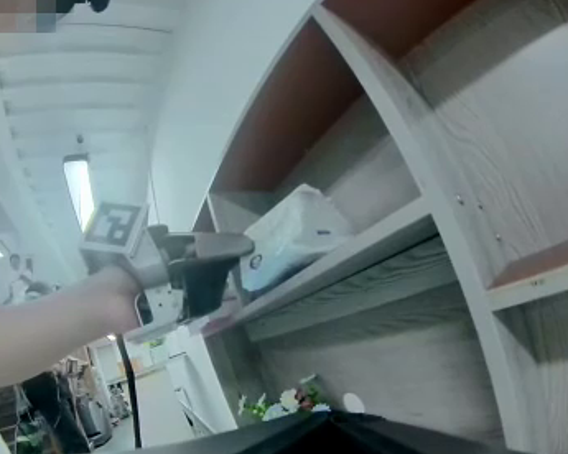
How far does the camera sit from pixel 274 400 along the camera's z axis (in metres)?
0.574

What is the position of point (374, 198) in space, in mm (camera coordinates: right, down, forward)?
(117, -41, 319)

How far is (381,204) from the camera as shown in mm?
309

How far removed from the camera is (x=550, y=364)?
0.440 ft

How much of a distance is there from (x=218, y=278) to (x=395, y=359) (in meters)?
0.269

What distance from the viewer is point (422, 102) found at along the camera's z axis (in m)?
0.231

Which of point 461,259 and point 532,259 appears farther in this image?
point 532,259

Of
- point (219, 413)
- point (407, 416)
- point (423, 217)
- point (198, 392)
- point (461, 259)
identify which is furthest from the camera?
point (198, 392)

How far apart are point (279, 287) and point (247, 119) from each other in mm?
213

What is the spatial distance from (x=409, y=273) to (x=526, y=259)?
0.132m

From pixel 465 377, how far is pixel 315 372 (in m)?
0.300

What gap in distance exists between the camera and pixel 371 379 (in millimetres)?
320

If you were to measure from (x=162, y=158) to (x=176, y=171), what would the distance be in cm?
42.5

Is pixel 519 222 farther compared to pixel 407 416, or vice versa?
pixel 407 416

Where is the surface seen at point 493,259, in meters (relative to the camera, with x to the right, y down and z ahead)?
(0.154, 0.016, 0.145)

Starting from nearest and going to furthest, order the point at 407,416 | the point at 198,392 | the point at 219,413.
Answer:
the point at 407,416 < the point at 219,413 < the point at 198,392

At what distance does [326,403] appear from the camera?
0.408m

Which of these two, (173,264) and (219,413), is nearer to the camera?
(173,264)

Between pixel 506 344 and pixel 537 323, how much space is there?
0.128 m

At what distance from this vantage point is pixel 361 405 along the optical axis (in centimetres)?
33.5

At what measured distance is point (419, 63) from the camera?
0.260 m

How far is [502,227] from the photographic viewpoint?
191 mm

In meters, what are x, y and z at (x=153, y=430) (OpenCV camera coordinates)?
(-0.820, 1.109, 1.089)
